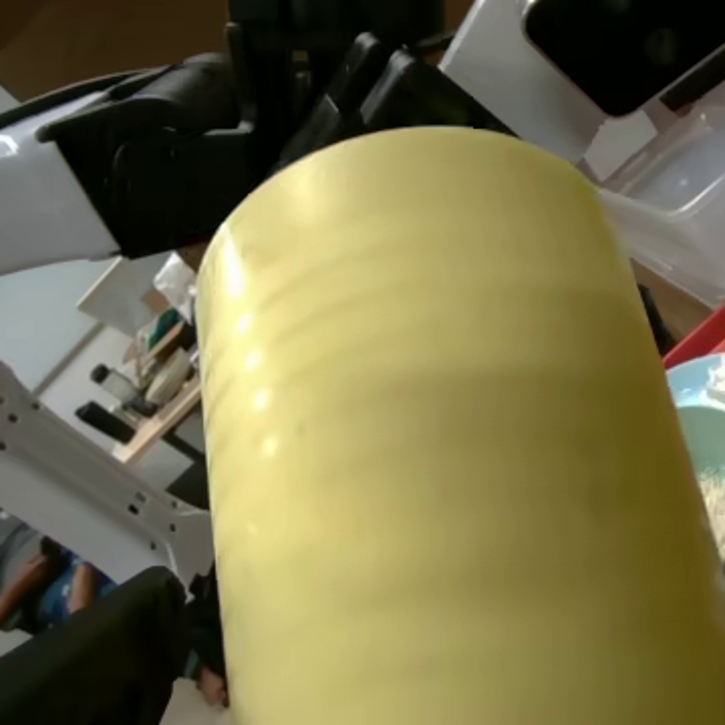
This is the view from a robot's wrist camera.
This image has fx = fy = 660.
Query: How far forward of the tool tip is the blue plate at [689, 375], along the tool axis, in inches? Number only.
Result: 13.2
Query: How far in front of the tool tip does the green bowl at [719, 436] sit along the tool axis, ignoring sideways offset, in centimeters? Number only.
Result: 26.7
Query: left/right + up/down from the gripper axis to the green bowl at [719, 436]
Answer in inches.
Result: 6.7 right, 5.2 down
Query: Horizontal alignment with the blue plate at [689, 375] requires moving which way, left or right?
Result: right
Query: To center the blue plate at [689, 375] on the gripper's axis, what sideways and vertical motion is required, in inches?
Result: 6.8 right, 4.9 down
